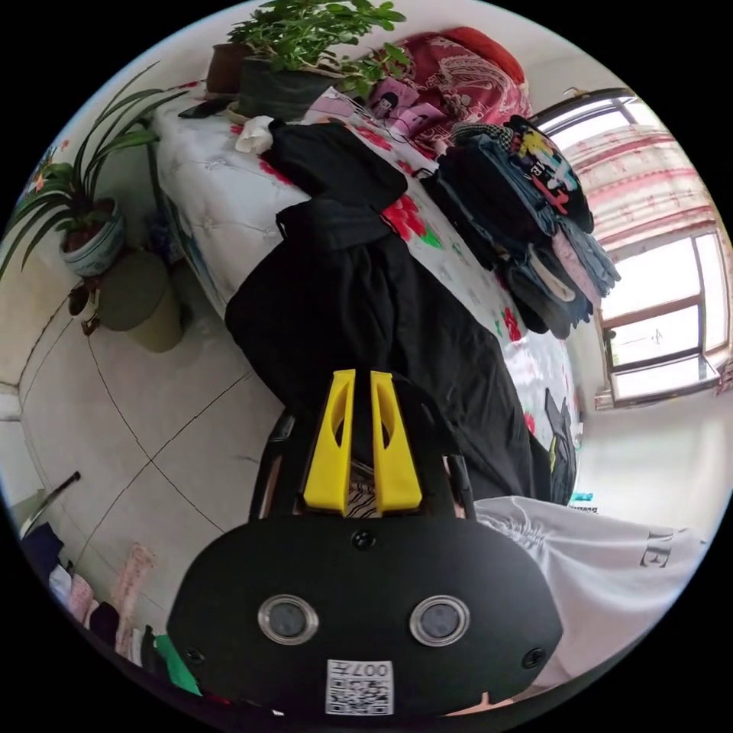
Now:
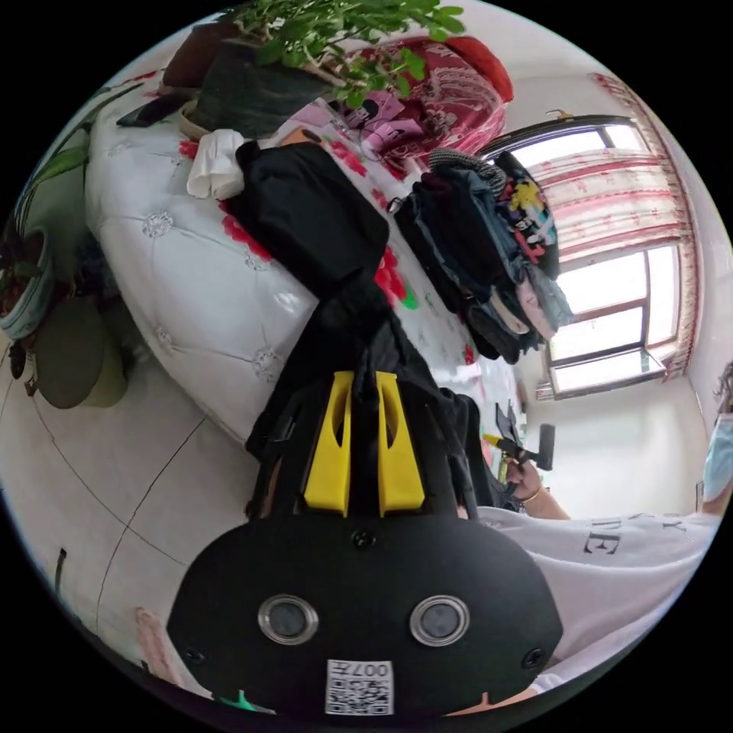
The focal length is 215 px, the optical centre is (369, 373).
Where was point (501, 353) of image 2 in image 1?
[549, 325]
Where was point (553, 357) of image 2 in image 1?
[615, 362]
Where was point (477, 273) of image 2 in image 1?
[506, 226]
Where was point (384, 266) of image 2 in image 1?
[401, 208]
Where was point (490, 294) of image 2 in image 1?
[528, 254]
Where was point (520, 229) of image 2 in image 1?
[536, 175]
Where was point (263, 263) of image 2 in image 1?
[285, 186]
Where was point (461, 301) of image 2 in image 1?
[499, 263]
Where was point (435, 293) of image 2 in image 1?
[465, 246]
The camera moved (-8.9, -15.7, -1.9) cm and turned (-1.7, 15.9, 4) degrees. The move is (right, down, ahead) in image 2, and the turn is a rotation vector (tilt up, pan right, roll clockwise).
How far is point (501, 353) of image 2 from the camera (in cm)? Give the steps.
Same point in image 1: (549, 325)
Lens distortion: too large to triangulate
Estimated depth ≈ 78.3 cm
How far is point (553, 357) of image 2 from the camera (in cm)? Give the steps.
Same point in image 1: (615, 362)
Lens distortion: too large to triangulate
Estimated depth ≈ 216.4 cm
